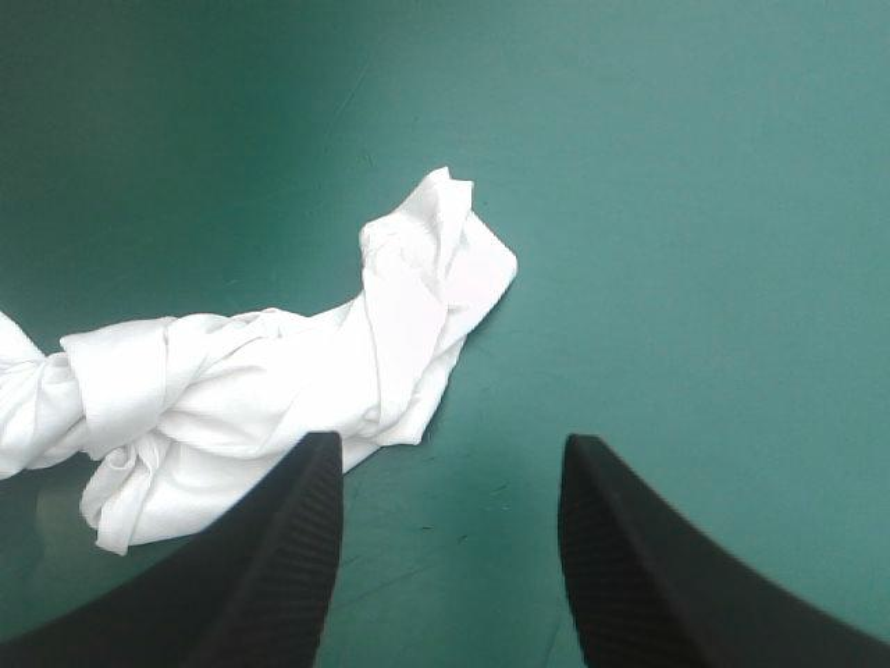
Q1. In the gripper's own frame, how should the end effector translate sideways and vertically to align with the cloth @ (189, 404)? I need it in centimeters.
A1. The gripper should go 13 centimeters left and 9 centimeters down.

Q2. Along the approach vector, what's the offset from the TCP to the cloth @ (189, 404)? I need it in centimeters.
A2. 19 centimeters or so.

